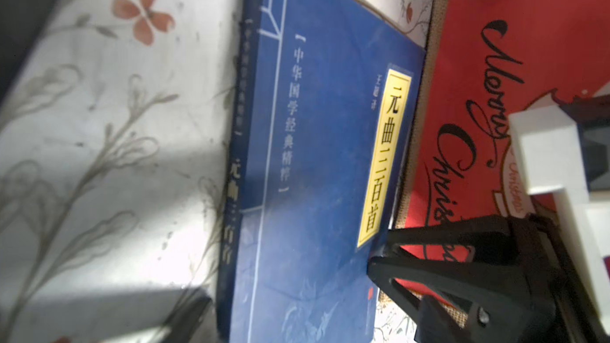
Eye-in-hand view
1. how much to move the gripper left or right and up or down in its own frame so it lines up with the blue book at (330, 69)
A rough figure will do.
Move 1 cm right and 6 cm up.
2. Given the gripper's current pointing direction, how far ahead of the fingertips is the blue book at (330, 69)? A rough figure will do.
About 5 cm along the axis.
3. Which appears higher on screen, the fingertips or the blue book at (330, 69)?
In the frame, the blue book at (330, 69) appears higher than the fingertips.
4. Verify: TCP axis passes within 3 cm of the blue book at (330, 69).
nope
